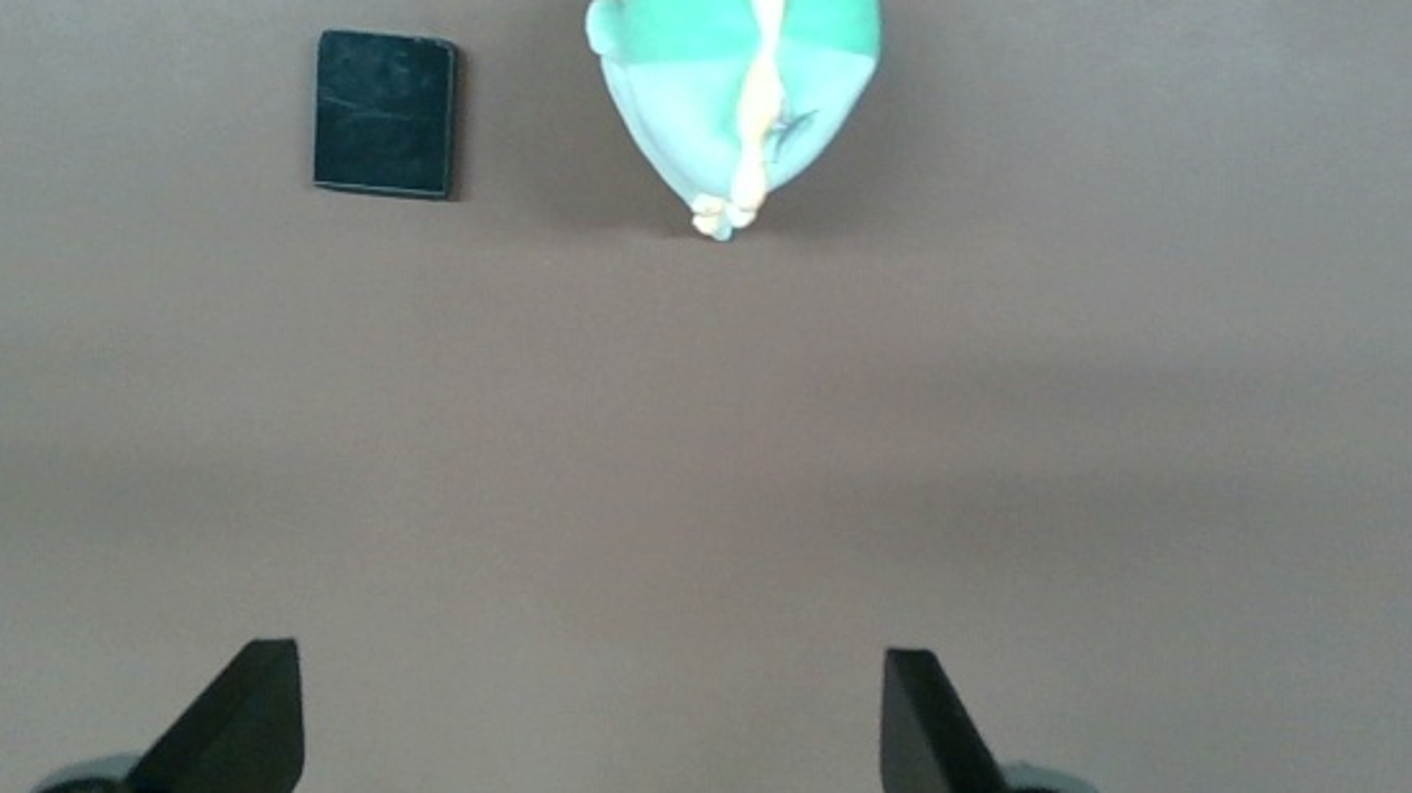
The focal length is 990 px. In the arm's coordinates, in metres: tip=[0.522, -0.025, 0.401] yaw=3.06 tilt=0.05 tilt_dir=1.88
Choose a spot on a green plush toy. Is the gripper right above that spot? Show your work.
Green plush toy: at (737, 44)
Spot straight below the gripper: (626, 301)
Gap right in the picture ≈ 0.044 m
Gap up in the picture ≈ 0.122 m
Picture right, in the arm's axes = (cos(yaw), sin(yaw)) = (cos(3.06), sin(3.06)) = (-0.997, 0.082)
Picture up, in the arm's axes = (-sin(yaw), cos(yaw)) = (-0.082, -0.997)
Move = gap right × picture right + gap up × picture up = 0.044 × (-0.997, 0.082) + 0.122 × (-0.082, -0.997) = (-0.054, -0.118) m
Goal = tip + move = (0.522, -0.025) + (-0.054, -0.118) = (0.468, -0.143) m
Length of the move = √((-0.054)² + (-0.118)²) = 0.130 m
Lined up (within 0.02 m)? 0.130 ≥ 0.02, so no
